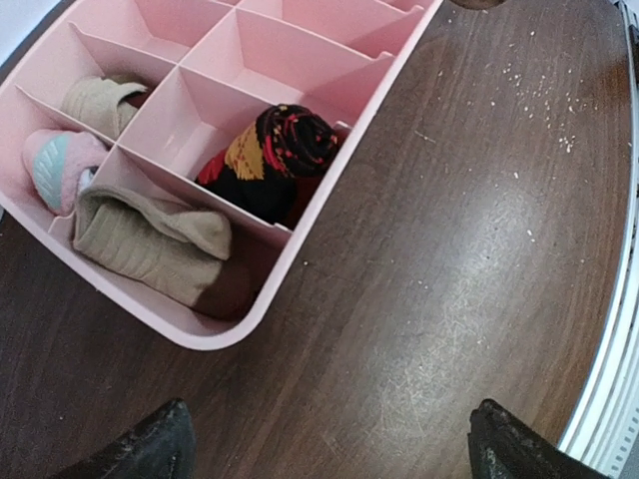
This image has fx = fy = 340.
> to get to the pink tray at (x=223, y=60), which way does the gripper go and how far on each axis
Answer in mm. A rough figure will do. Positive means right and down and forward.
-77, -124, 178
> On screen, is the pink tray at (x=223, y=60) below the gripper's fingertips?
no
